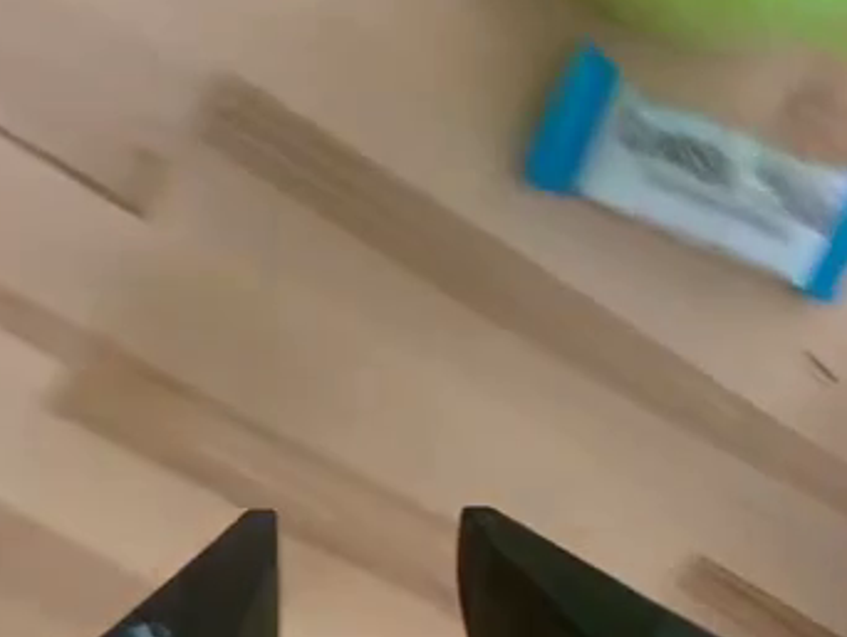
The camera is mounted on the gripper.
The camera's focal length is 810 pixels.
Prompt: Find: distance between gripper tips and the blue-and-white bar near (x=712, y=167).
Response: roughly 14.6 centimetres

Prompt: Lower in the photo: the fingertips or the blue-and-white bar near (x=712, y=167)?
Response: the fingertips

